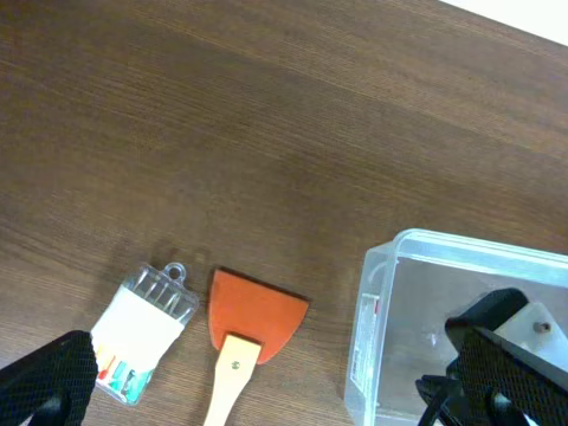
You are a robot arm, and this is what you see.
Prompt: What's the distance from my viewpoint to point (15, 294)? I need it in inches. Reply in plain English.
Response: 13.9 in.

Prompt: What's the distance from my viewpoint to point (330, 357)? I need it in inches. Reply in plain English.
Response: 15.0 in.

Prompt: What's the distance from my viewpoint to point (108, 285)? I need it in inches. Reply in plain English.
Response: 14.4 in.

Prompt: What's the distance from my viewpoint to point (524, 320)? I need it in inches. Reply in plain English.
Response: 7.5 in.

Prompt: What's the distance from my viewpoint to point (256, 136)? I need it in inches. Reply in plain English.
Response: 16.0 in.

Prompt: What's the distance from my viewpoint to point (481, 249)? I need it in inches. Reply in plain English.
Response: 13.1 in.

